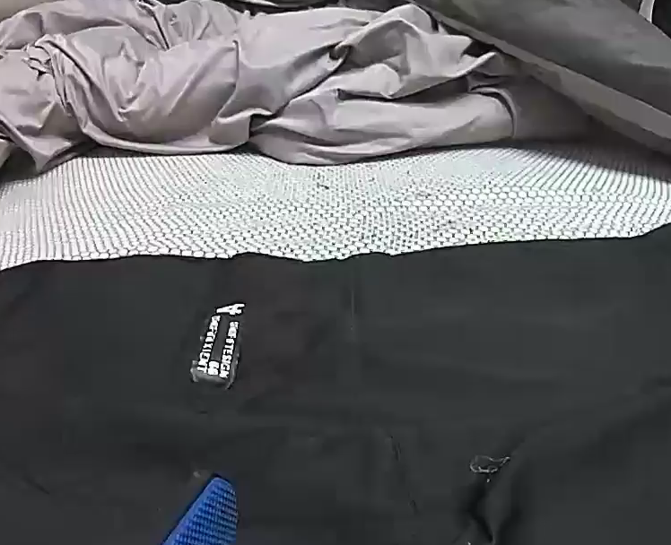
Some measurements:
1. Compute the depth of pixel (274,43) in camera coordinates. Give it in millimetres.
The camera is 736 mm from pixel (274,43).
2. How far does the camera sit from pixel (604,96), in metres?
Maybe 0.595 m.
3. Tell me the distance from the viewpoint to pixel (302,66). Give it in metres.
That's 0.707 m.
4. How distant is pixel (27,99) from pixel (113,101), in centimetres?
Somewhere around 15.3 cm.
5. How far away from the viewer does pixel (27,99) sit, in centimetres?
I'd estimate 72.5 cm.
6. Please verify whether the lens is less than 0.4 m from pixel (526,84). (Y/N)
N
